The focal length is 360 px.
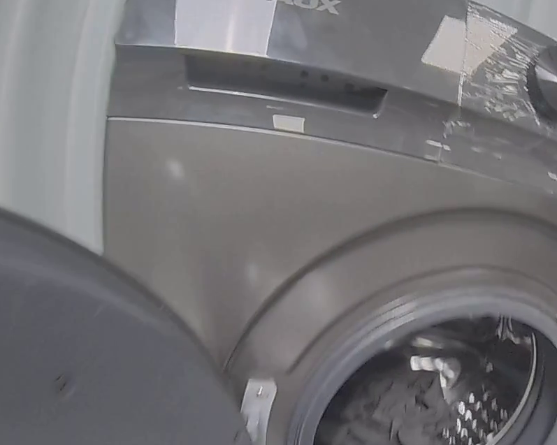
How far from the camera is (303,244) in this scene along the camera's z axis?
243 millimetres

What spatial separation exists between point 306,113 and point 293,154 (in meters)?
0.03

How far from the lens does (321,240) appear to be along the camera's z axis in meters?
0.24

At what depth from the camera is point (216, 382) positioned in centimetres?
19.4

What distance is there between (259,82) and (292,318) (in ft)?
0.51

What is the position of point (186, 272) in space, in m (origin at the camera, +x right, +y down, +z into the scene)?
(-0.061, 0.031, 0.247)

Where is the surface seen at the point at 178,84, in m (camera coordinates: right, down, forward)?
(-0.062, -0.083, 0.228)

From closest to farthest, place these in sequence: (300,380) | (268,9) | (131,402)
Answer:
(131,402)
(268,9)
(300,380)

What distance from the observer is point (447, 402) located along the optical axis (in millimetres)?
467

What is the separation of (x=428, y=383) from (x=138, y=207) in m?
0.49

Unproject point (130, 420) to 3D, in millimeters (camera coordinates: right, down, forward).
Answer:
(-69, 80, 146)

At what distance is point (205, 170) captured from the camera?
0.24m

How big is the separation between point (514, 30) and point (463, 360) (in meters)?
0.54

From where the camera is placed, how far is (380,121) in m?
0.23

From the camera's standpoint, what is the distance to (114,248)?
24.5cm

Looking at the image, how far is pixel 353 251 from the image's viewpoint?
0.25 meters

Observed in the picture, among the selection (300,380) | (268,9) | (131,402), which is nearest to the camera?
(131,402)

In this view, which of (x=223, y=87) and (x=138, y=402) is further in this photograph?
(x=223, y=87)

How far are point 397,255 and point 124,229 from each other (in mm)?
184

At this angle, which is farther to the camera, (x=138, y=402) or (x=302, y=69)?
(x=302, y=69)

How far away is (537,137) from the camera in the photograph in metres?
0.22

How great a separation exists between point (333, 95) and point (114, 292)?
0.533 ft
